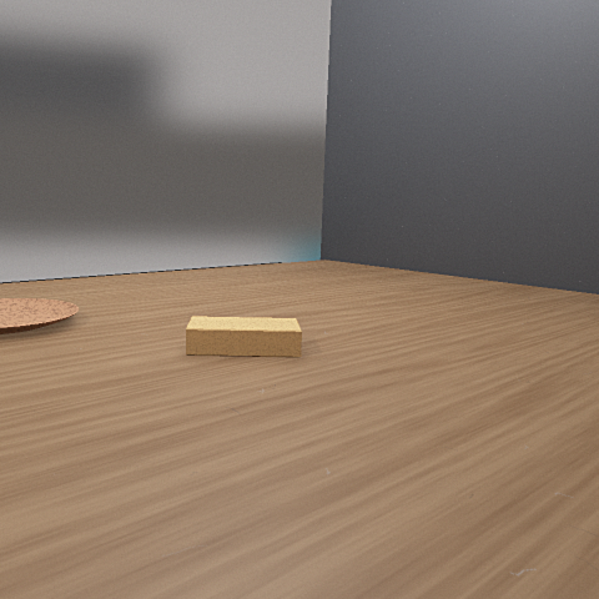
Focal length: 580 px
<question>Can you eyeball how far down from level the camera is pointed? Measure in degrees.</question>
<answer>10</answer>
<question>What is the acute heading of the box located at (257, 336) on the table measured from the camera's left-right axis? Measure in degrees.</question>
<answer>5</answer>
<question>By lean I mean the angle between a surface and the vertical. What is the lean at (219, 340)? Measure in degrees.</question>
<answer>0</answer>
